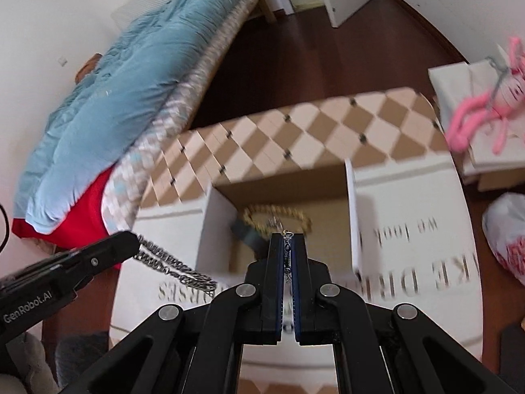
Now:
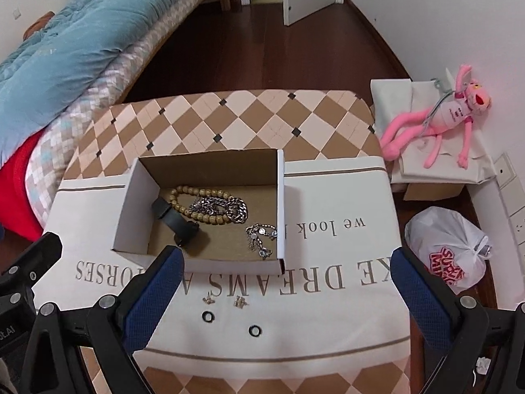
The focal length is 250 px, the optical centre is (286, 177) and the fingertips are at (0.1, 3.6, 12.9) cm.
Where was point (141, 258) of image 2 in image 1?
[224, 276]
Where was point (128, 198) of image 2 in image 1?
[206, 222]
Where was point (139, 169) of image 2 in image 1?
[214, 193]
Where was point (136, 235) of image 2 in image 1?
[217, 256]
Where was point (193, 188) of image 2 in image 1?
[267, 206]
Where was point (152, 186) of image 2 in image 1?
[229, 209]
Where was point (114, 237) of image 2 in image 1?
[195, 259]
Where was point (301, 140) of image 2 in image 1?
[368, 146]
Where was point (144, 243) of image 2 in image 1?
[225, 262]
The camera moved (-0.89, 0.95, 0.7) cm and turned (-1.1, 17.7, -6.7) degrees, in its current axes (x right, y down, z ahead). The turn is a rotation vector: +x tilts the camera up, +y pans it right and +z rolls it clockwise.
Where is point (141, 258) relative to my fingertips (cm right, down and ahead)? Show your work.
In image 1: (224, 276)
Lens distortion: too large to triangulate
Depth by eye: about 21.1 cm
Right of the camera: about -14.6 cm
Down from the camera: about 8.2 cm
Offset = (right, down, depth) - fingertips = (-14.6, 8.2, 21.1) - (0.1, 3.6, 12.9) = (-14.7, 4.6, 8.2) cm
Between the fingers? no
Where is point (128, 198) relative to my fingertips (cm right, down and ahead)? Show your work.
In image 1: (206, 222)
Lens distortion: too large to triangulate
Depth by eye: about 24.2 cm
Right of the camera: about -18.0 cm
Down from the camera: about 2.4 cm
Offset = (right, down, depth) - fingertips = (-18.0, 2.4, 24.2) - (0.1, 3.6, 12.9) = (-18.1, -1.2, 11.3) cm
Between the fingers? no
